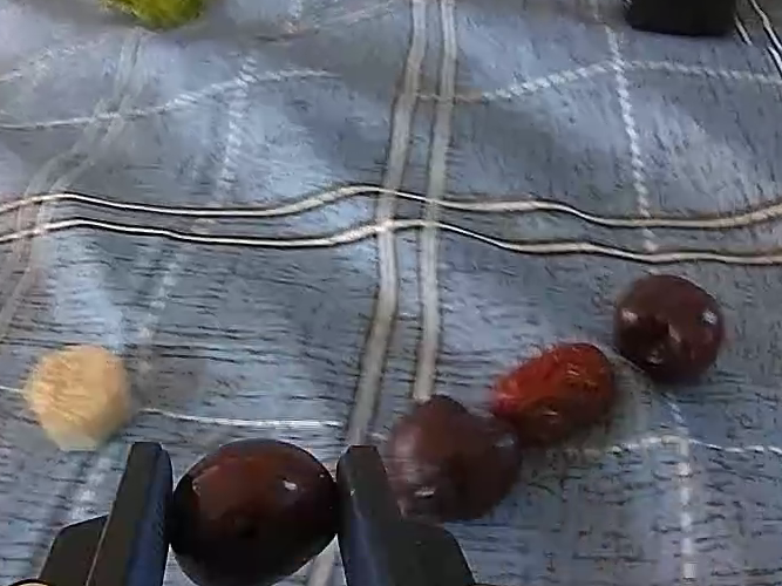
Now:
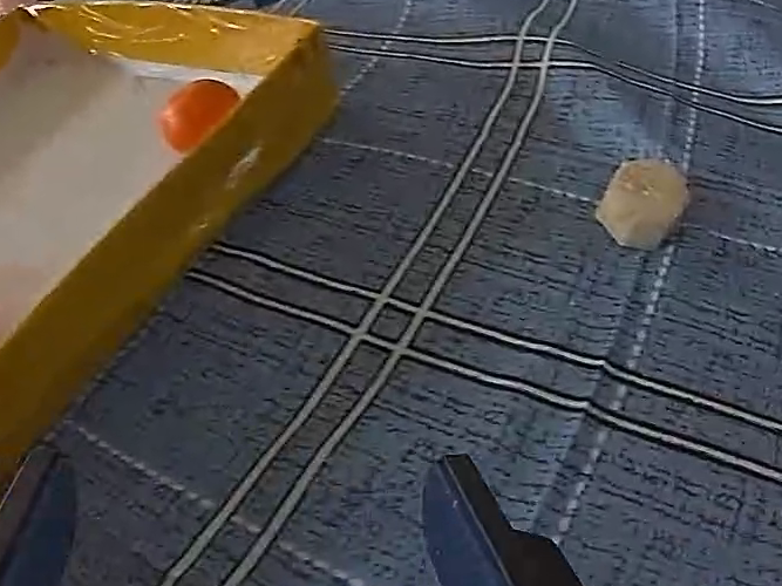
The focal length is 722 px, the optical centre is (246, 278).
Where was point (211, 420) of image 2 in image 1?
out of view
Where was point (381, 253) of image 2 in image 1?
out of view
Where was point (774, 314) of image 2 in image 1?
hidden
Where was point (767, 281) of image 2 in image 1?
hidden
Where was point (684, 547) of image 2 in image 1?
out of view
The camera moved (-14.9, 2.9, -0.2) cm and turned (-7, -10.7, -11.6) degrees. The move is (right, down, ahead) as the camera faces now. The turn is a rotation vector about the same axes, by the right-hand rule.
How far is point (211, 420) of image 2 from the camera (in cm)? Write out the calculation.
In image 1: out of view, so can't triangulate
Depth by eye: about 21.9 cm
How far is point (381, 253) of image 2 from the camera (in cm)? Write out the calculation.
In image 1: out of view, so can't triangulate
Depth by eye: about 24.6 cm
